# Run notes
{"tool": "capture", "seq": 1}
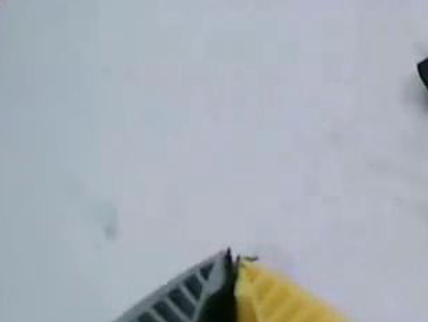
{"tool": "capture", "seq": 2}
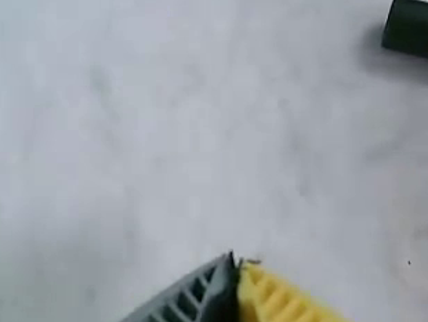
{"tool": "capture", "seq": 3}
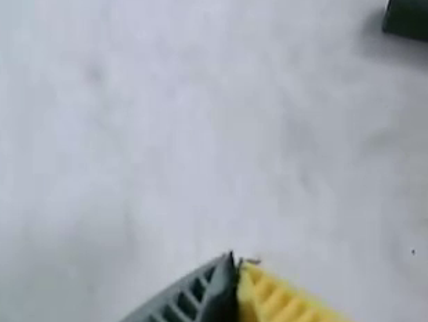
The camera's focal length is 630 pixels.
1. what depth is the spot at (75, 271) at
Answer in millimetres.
177 mm
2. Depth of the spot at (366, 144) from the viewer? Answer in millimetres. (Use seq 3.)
182 mm
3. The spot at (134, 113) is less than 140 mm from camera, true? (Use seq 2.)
No
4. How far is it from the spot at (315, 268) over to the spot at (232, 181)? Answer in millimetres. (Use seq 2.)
35 mm
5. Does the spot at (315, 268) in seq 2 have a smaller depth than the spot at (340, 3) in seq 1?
Yes
